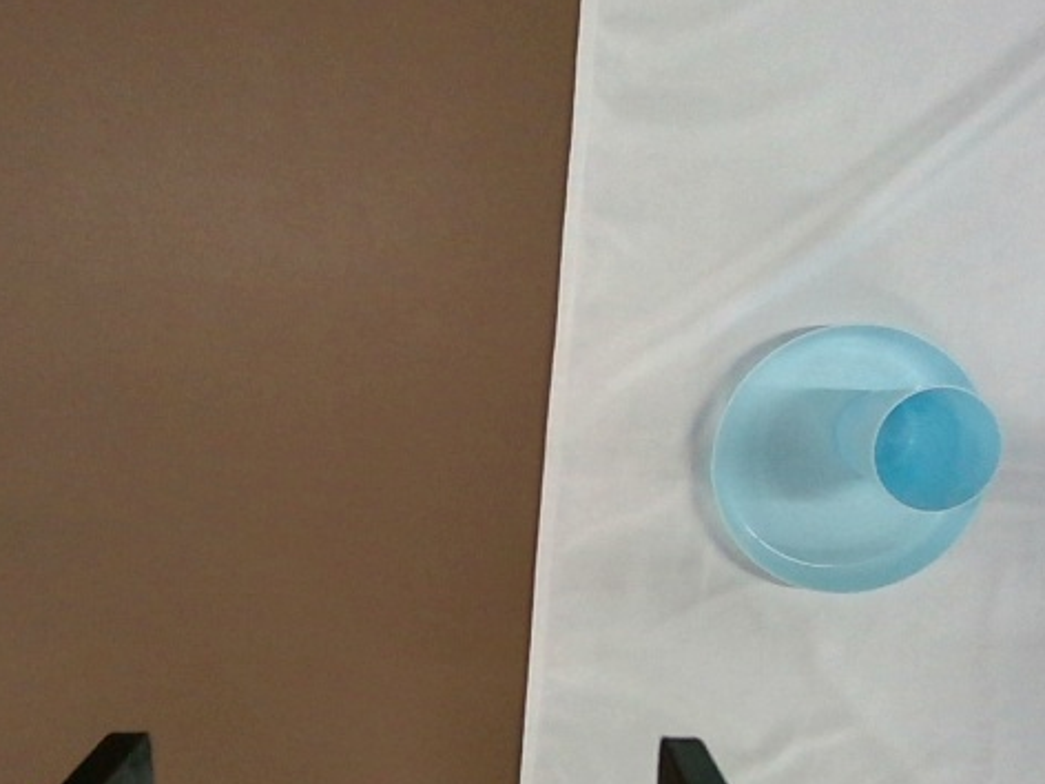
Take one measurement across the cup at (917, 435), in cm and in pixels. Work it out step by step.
Physical size ≈ 7.3 cm
Edges: (917, 390), (917, 508)
Size in the image = 508 − 390 = 118 px
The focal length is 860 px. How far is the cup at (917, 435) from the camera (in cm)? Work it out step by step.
Distance = focal length × physical size / size in the image = 860 × 7.3 / 118 = 53.2 cm
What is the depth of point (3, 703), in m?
0.66
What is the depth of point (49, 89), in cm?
58.1
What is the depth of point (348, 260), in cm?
58.9
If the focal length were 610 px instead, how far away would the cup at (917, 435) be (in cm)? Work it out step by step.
Distance = focal length × physical size / size in the image = 610 × 7.3 / 118 = 37.7 cm
